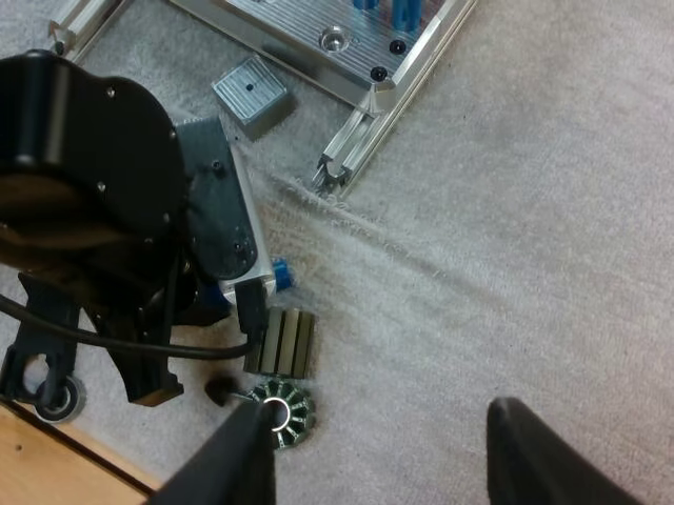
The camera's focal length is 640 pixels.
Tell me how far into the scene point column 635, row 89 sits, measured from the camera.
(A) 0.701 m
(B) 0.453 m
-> (B) 0.453 m
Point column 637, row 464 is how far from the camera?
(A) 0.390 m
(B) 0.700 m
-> (A) 0.390 m
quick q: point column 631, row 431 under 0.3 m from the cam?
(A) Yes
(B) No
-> (B) No
